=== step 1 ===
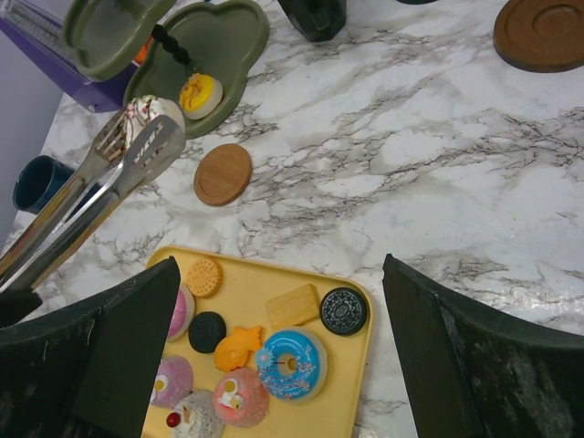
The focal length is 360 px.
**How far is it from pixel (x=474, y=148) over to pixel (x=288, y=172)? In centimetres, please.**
20.6cm

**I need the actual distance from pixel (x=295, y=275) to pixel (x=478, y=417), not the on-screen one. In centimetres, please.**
31.8cm

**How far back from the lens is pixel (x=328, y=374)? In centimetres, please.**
34.2cm

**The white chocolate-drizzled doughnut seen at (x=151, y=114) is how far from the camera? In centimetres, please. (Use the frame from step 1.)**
31.7cm

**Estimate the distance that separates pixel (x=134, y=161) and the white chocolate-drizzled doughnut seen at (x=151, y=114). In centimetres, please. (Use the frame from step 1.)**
4.4cm

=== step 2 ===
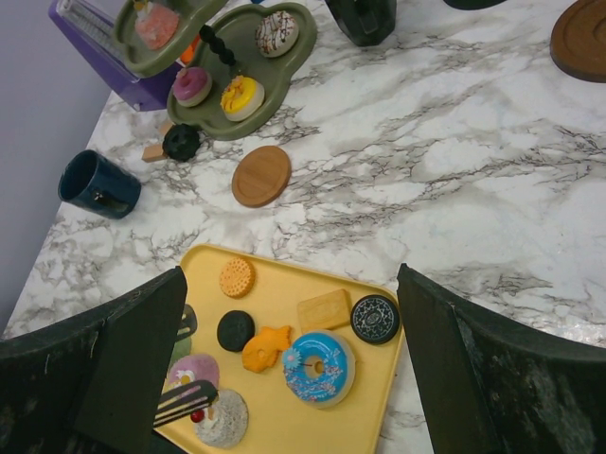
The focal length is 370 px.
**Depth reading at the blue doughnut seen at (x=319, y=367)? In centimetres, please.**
34.3cm

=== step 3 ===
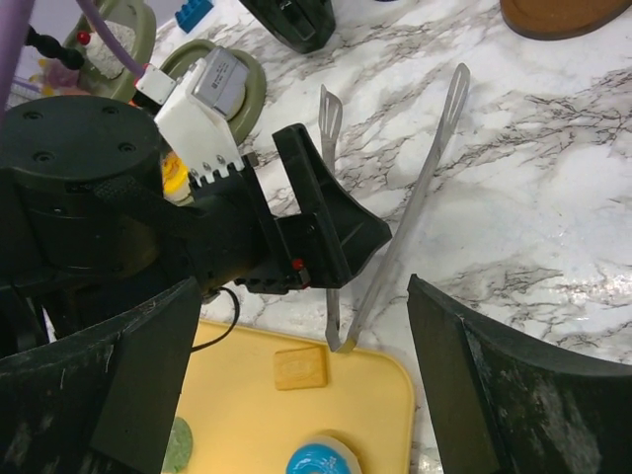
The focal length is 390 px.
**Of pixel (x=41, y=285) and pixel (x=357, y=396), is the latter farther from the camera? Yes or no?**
yes

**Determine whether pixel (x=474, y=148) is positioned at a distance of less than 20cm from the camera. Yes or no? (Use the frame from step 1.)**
no

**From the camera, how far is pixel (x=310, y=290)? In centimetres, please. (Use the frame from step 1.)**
36.8cm

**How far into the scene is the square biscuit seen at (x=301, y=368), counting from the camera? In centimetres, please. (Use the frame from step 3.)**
36.4cm

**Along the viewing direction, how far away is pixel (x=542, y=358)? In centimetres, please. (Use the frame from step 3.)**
7.3cm

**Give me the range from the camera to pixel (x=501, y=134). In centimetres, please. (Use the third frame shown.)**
33.5cm

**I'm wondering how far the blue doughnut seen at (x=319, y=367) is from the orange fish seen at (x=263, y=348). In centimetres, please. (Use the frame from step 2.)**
7.1cm

